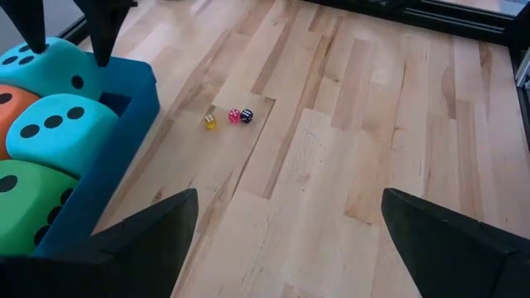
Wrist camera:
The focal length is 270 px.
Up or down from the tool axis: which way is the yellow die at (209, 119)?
down

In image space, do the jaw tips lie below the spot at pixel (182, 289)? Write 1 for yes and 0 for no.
0

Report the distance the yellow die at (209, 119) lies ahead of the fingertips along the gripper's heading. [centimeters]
27.3 cm

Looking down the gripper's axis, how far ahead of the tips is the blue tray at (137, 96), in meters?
0.234 m

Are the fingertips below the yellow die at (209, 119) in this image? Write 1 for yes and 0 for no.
1

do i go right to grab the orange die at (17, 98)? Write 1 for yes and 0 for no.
0

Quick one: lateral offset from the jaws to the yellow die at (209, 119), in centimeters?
9.3 cm to the left

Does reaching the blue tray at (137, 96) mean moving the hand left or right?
left

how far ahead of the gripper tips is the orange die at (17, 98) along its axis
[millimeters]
192 mm

